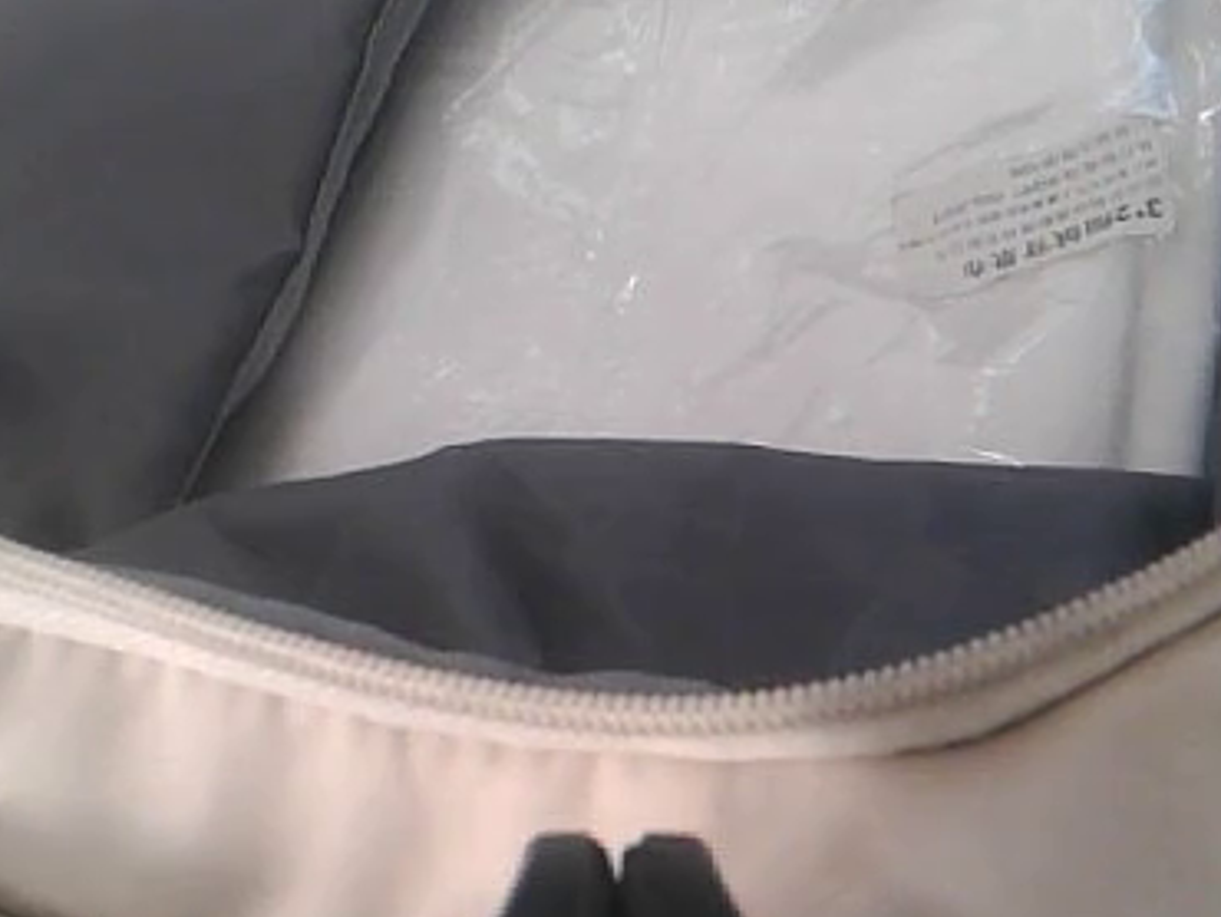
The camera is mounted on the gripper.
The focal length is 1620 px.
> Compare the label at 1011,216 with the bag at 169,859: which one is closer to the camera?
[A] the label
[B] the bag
B
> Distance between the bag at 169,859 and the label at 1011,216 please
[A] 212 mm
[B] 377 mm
A
